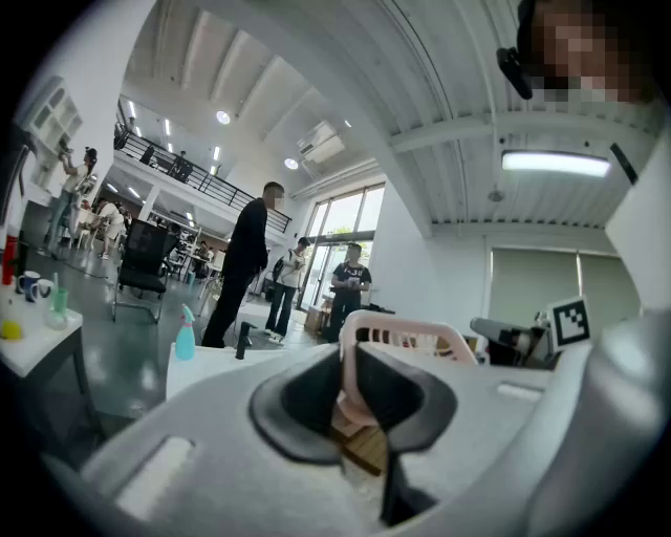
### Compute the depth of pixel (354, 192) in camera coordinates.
Around 5380 millimeters.

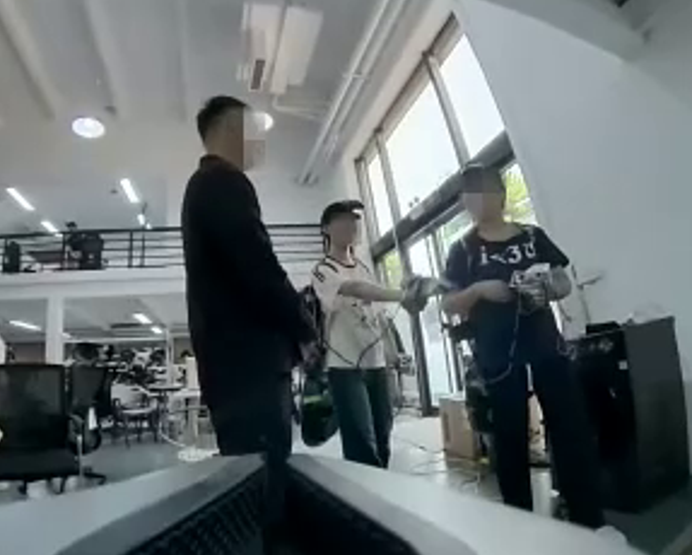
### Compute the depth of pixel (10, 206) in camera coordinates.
Around 5170 millimeters.

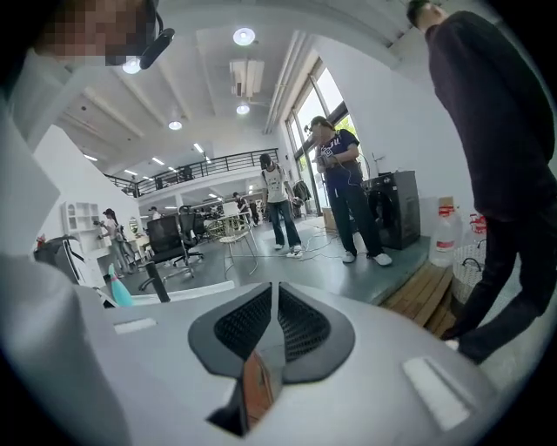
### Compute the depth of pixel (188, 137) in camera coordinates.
Around 5149 millimeters.

